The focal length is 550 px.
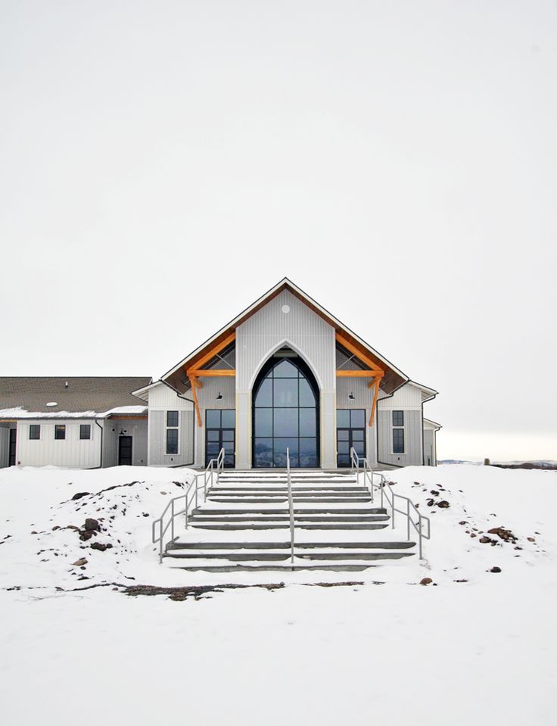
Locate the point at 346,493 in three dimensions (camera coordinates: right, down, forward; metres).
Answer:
(1.78, 3.40, 14.38)

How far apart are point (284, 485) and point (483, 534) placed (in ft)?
18.2

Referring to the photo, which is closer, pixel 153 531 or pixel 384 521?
pixel 153 531

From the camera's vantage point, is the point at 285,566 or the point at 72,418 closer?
the point at 285,566

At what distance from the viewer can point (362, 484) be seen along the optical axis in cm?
1548

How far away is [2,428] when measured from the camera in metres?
25.5

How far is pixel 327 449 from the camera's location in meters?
18.9

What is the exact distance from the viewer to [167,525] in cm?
1077

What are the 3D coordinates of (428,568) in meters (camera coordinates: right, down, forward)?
(2.68, 3.67, 9.88)

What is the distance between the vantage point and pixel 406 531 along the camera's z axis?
1171cm

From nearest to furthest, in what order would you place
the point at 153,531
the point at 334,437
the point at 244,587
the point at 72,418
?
the point at 244,587 → the point at 153,531 → the point at 334,437 → the point at 72,418

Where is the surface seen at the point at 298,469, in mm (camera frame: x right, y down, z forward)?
(660, 3511, 18234)

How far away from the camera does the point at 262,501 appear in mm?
13805

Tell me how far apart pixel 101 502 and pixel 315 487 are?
5455 millimetres

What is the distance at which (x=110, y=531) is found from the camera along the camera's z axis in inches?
441

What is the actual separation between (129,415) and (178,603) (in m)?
18.0

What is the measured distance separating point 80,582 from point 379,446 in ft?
48.0

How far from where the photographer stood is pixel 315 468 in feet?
63.6

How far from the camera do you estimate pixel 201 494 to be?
584 inches

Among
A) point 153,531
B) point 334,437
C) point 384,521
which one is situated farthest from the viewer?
point 334,437

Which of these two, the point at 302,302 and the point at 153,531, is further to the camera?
the point at 302,302

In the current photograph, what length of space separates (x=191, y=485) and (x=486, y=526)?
6713 mm

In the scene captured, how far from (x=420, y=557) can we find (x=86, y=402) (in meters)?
19.9
